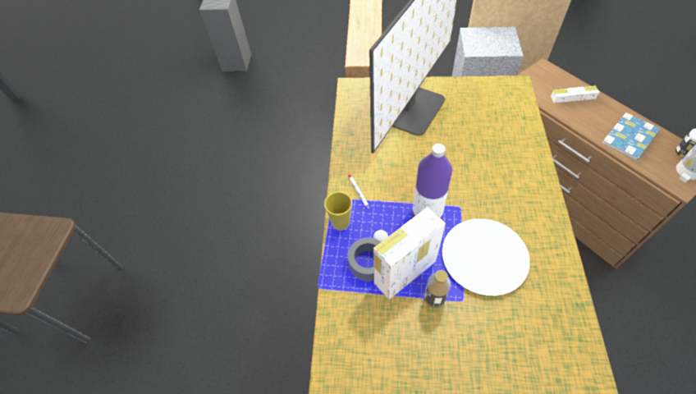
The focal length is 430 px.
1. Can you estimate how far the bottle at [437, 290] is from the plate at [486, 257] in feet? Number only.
0.8
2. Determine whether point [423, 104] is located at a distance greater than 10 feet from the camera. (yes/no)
no
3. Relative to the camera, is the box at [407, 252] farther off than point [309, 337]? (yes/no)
no
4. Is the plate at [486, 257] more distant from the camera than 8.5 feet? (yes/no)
no
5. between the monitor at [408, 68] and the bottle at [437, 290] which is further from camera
monitor
